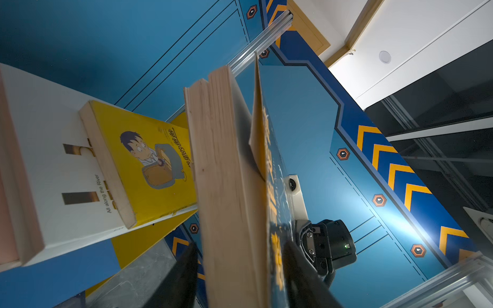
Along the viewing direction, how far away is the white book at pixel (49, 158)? 146 millimetres
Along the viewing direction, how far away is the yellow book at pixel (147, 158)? 233 millimetres
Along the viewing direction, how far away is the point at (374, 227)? 668 millimetres
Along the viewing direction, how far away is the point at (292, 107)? 722 millimetres
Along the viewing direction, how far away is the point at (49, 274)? 314 millimetres
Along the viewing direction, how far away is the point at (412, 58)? 1616 millimetres
